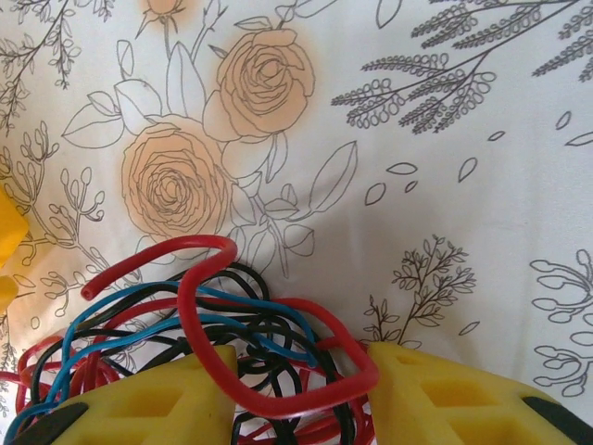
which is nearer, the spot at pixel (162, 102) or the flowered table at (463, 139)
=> The flowered table at (463, 139)
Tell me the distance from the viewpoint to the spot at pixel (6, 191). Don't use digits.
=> Thirteen centimetres
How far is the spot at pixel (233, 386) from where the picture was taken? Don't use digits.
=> Seven centimetres
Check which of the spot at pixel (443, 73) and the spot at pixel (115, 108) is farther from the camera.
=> The spot at pixel (115, 108)
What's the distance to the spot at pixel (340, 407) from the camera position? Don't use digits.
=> Nine centimetres
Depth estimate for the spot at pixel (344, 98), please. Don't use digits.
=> Nine centimetres
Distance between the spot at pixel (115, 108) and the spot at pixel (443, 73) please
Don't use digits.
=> Nine centimetres
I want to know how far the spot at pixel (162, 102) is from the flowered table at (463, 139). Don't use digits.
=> Eight centimetres
